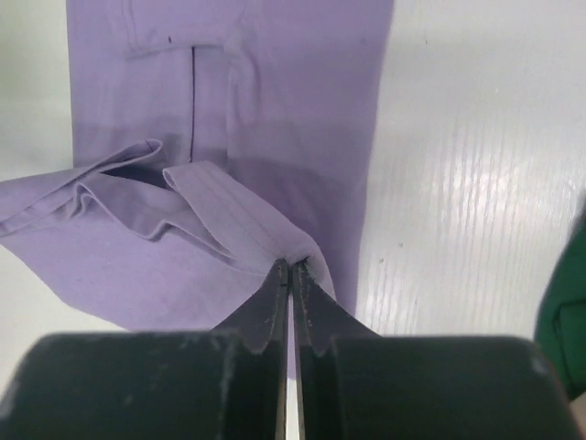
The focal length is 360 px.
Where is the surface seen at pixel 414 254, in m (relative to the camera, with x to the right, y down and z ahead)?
(0.082, 0.020, 0.247)

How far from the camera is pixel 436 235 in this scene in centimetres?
24.1

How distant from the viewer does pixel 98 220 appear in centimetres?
23.7

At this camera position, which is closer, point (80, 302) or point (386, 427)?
point (386, 427)

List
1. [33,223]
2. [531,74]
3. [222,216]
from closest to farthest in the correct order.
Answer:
1. [222,216]
2. [531,74]
3. [33,223]

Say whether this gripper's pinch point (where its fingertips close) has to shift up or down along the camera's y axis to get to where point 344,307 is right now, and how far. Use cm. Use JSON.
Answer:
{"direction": "down", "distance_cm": 4.2}

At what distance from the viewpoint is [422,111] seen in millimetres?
229

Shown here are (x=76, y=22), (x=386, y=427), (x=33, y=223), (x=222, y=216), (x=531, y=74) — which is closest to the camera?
(x=386, y=427)

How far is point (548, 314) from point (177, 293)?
244 millimetres

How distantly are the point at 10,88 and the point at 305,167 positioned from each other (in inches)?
10.92

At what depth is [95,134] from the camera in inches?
11.48

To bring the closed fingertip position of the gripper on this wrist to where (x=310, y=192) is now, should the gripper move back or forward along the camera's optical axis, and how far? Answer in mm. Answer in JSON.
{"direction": "forward", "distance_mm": 103}

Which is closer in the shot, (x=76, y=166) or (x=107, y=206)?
(x=107, y=206)

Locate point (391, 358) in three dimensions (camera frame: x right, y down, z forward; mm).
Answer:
(9, 12, 32)

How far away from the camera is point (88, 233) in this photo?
249 mm

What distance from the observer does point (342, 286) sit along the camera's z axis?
25.6 cm

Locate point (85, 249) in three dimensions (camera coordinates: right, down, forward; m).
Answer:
(-0.156, 0.018, 0.261)

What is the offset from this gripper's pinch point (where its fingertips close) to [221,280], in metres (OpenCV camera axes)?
(-0.046, 0.017, 0.076)

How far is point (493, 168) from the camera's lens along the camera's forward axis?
224mm

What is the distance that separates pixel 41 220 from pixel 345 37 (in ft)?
0.778

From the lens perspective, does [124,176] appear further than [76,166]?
No

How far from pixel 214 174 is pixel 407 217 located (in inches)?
5.29

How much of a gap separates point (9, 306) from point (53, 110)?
0.695ft

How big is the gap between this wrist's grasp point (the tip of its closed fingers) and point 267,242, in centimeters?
1.5

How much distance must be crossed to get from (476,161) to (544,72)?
0.199 feet

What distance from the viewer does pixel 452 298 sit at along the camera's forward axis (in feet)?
0.806

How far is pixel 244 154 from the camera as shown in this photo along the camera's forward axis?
25.9 cm
